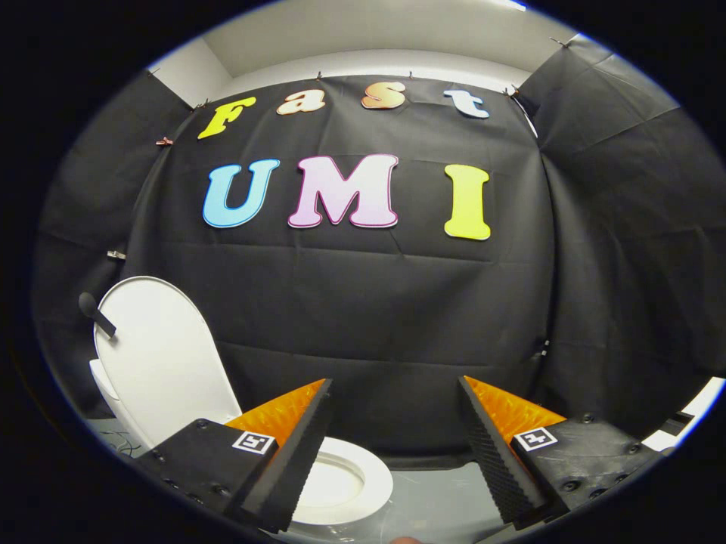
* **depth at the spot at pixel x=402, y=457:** 0.613 metres
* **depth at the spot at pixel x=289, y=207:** 0.766 metres
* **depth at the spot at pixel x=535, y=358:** 0.643 metres
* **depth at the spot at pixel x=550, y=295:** 0.649 metres
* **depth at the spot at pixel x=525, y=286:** 0.656 metres
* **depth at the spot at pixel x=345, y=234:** 0.729 metres
